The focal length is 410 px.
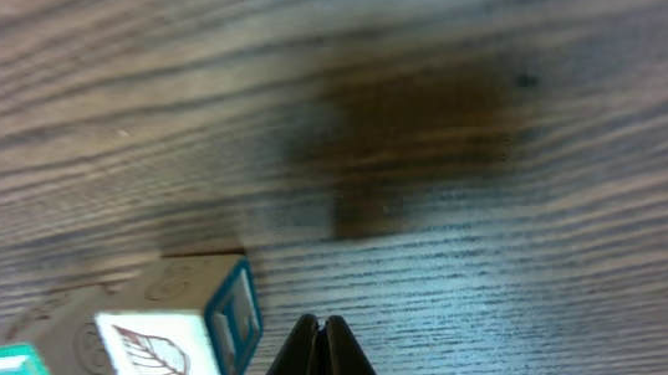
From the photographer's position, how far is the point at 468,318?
0.117 meters

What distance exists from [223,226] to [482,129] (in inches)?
3.01

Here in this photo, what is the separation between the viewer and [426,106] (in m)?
0.099

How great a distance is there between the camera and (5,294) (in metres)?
0.144

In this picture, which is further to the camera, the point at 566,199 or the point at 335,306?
the point at 335,306

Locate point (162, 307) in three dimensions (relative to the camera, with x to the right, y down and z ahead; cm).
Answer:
(-4.3, 3.0, 9.8)

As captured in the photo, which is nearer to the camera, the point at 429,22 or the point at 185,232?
the point at 429,22

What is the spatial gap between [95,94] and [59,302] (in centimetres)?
7.1

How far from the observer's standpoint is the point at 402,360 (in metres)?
0.125

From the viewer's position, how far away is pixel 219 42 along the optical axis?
10.2 cm

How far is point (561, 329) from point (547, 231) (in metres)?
0.031

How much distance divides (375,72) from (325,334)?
2.43 inches

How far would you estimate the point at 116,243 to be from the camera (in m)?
0.128

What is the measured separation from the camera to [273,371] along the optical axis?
0.216 feet

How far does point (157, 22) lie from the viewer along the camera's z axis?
4.04 inches

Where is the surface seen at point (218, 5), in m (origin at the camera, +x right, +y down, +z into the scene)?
(-0.029, -0.045, 0.099)

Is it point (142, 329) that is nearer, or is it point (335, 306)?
point (142, 329)

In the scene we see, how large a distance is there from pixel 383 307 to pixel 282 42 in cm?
7.9

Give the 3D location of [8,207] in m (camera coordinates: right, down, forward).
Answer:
(-0.109, 0.007, 0.130)

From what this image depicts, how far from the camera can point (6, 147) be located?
123 mm

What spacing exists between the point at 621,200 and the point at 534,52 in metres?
0.042
